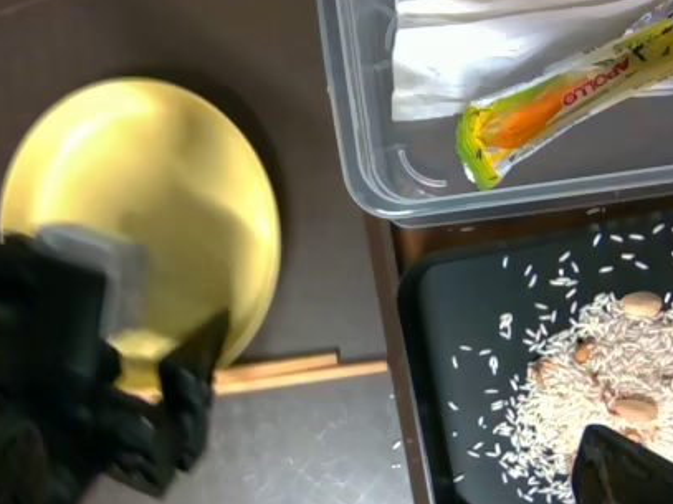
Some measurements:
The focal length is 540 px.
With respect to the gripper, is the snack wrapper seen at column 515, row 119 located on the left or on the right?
Right
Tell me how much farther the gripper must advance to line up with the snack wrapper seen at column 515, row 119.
Around 7.6 inches
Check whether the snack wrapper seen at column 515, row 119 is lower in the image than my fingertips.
No
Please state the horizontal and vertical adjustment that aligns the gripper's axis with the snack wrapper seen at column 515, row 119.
Right by 4.0 inches and up by 1.3 inches
